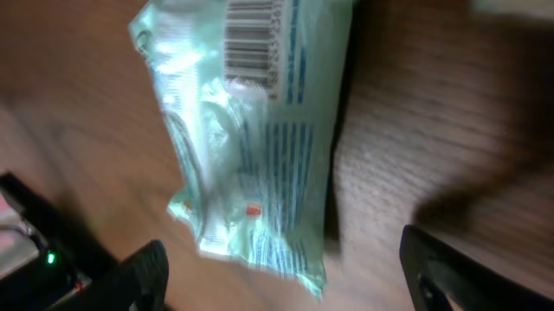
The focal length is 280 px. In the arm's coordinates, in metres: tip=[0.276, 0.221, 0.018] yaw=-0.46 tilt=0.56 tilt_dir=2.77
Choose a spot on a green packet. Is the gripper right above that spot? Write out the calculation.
Green packet: at (245, 55)
Spot straight below the gripper: (281, 247)
Offset right in the picture: about -0.008 m
Offset up in the picture: about 0.064 m
Picture right, in the arm's axes = (cos(yaw), sin(yaw)) = (cos(-0.46), sin(-0.46)) = (0.896, -0.444)
Picture up, in the arm's axes = (-sin(yaw), cos(yaw)) = (0.444, 0.896)
Move = offset right * picture right + offset up * picture up = -0.008 * (0.896, -0.444) + 0.064 * (0.444, 0.896) = (0.021, 0.061) m
Goal = tip + move = (0.276, 0.221) + (0.021, 0.061) = (0.297, 0.282) m
Distance to move = sqrt(0.021^2 + 0.061^2) = 0.065 m
Lined up (within 0.02 m)? 0.065 >= 0.02, so no
